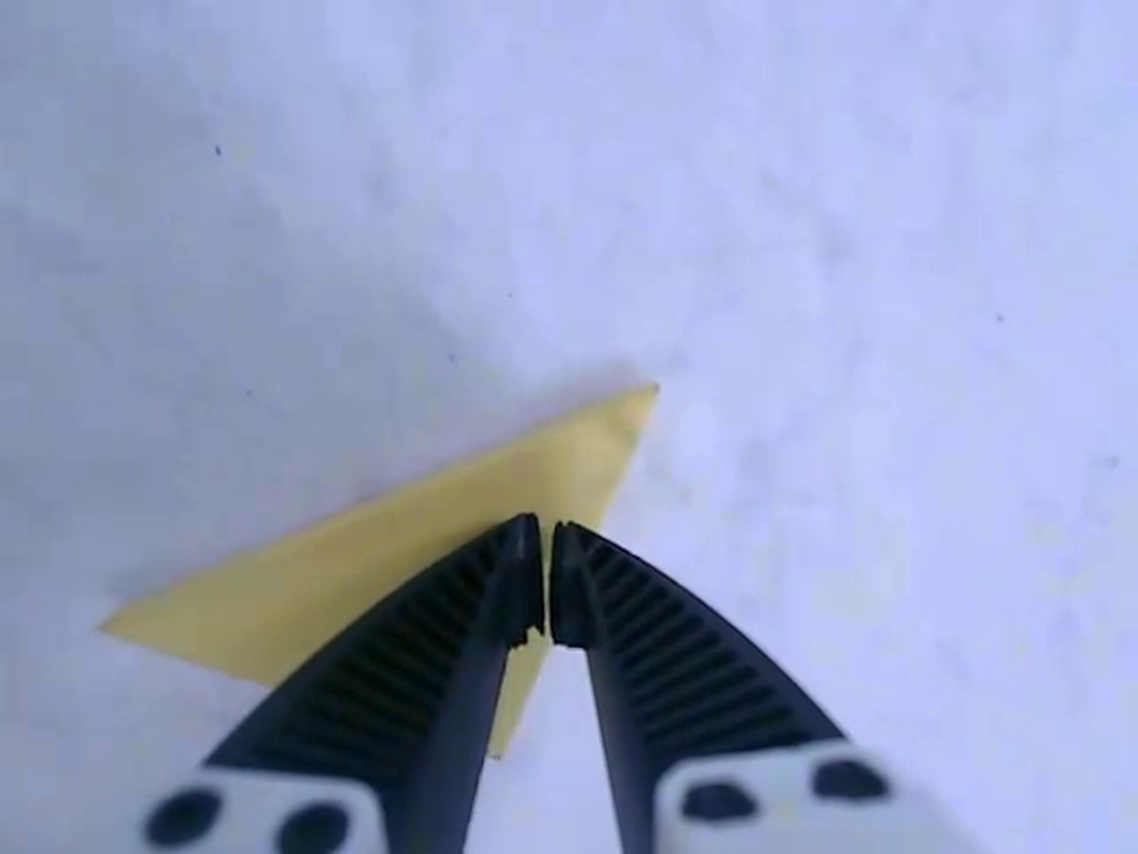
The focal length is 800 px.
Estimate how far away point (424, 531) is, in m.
0.14
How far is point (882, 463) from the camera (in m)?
0.14
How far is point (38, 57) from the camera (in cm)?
11.9
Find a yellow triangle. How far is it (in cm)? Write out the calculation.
Position in the image: (356, 572)
Opposite edges: (177, 656), (636, 445)
Apparent size = sqrt((636 - 177)**2 + (656 - 445)**2) = 505 px
Real size ~ 8.6 cm
Depth = focal length * real size / apparent size = 800 * 8.6 / 505 = 13.6 cm
